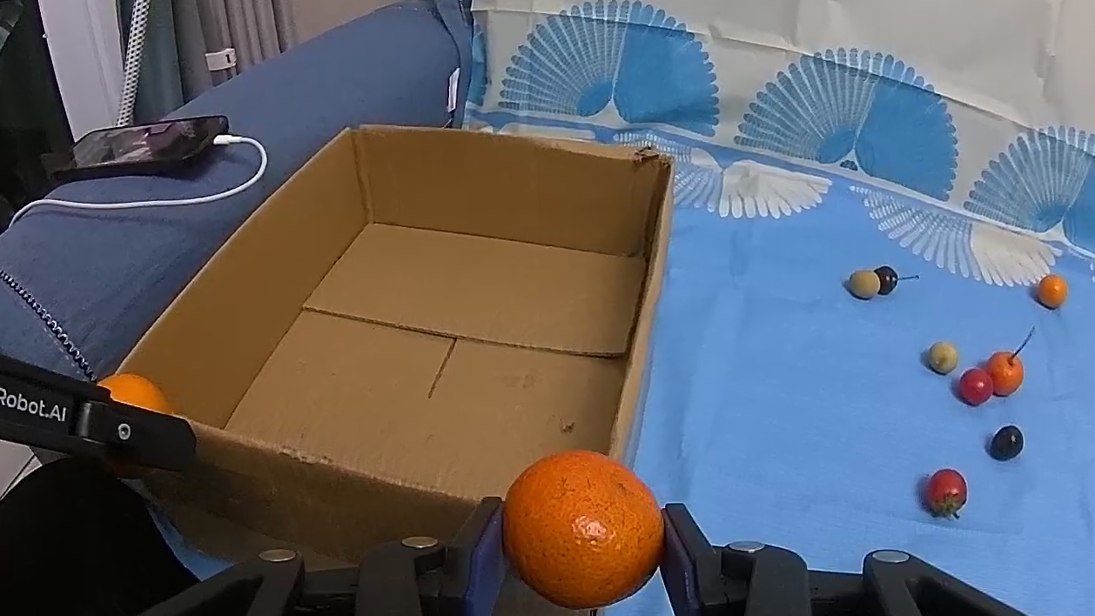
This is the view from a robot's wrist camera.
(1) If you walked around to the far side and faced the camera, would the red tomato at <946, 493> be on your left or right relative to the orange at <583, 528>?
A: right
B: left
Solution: B
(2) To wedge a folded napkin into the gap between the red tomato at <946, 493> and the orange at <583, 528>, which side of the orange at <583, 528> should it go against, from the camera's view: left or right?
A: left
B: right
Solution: B
